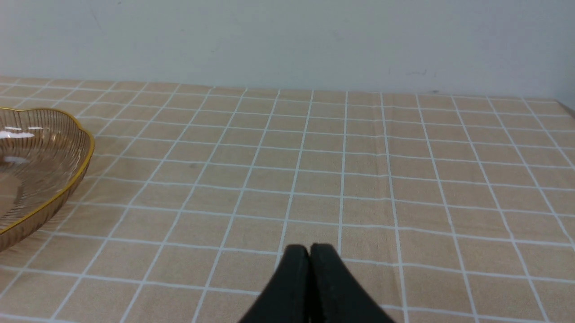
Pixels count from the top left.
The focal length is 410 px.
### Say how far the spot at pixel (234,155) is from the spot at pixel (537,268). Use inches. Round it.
13

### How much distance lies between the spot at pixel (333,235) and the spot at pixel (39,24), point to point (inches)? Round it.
22

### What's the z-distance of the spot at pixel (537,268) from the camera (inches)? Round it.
14

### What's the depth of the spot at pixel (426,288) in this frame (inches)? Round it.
13

